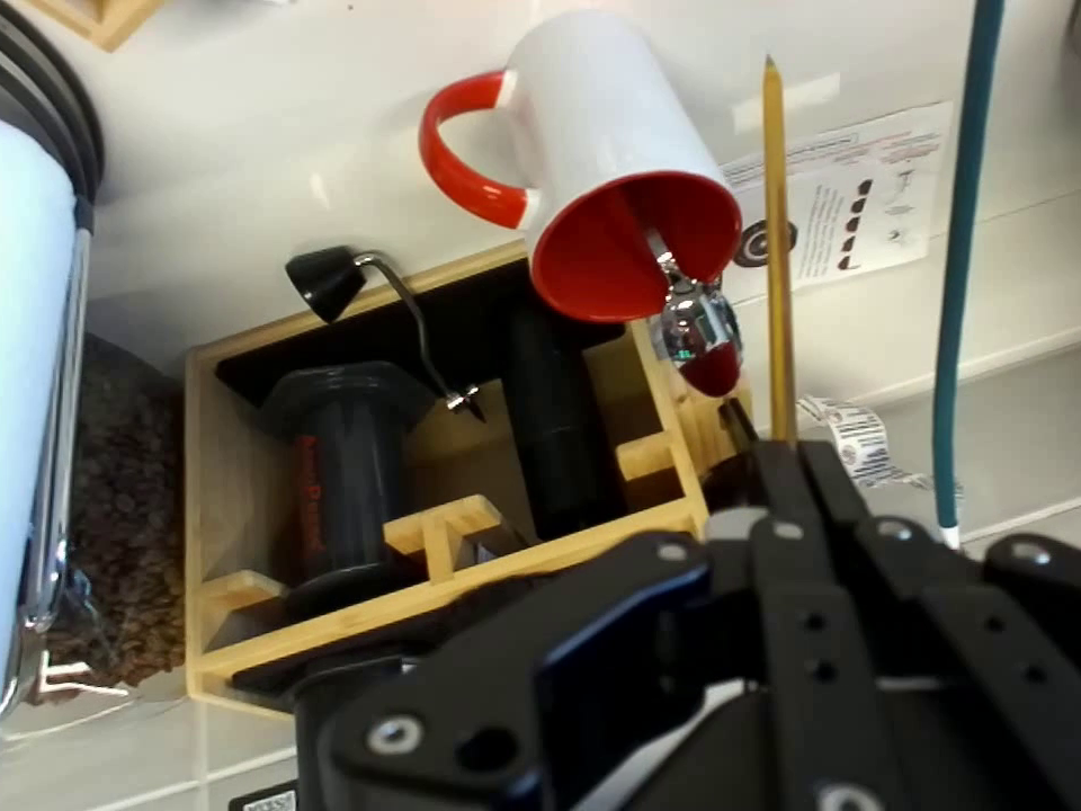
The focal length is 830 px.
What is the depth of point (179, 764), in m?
0.574
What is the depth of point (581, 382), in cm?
47.8
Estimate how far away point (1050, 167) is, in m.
0.548
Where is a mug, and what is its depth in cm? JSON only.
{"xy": [616, 125], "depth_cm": 32.3}
